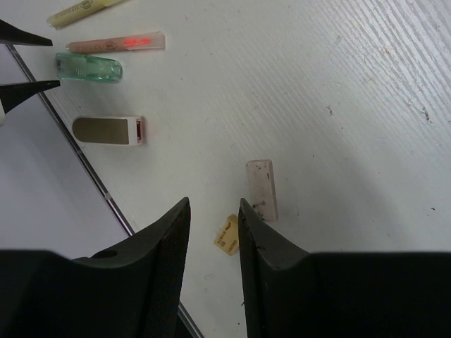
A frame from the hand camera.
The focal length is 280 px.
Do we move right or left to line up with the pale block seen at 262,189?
right
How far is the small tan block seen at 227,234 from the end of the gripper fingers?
11.4 cm
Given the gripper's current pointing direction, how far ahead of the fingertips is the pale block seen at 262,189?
5.6 cm
